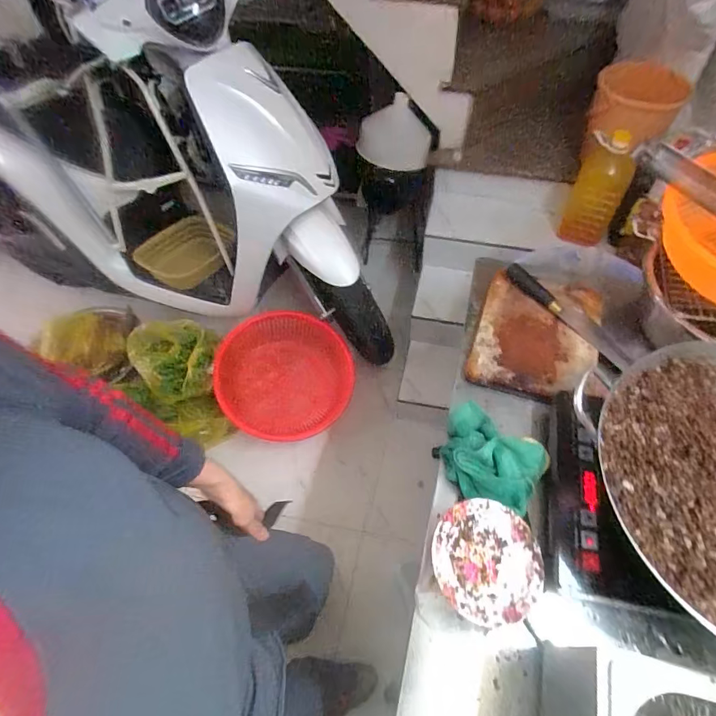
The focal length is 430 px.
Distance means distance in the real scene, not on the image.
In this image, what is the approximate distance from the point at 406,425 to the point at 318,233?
2.097 feet

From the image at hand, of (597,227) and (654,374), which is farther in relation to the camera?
(597,227)

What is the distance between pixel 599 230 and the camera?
4.044 feet

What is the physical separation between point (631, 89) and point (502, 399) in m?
1.06

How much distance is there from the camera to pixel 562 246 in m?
1.31

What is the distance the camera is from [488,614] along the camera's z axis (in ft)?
1.64

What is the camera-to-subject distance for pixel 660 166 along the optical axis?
0.60 m

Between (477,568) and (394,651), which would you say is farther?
(394,651)

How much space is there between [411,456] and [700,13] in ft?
4.39

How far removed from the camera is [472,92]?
1260mm

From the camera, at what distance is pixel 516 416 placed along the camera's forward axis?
0.68 metres

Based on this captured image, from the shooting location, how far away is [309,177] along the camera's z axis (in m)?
1.22

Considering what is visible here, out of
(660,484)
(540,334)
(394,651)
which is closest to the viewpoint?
(660,484)

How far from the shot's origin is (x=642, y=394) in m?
0.53

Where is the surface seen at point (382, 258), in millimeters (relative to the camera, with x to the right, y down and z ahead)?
(110, -422, 1843)

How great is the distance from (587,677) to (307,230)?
3.574ft

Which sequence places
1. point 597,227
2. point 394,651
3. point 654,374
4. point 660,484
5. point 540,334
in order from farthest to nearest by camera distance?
point 597,227, point 394,651, point 540,334, point 654,374, point 660,484

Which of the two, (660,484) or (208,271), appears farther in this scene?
(208,271)

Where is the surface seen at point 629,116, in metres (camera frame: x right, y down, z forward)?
(0.769, -0.684, 1.170)

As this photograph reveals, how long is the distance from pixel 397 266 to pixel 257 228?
2.448ft

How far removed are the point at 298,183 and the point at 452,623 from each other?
0.98m

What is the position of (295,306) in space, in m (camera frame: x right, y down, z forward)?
(-0.199, -0.165, 1.429)

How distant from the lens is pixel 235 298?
4.810ft
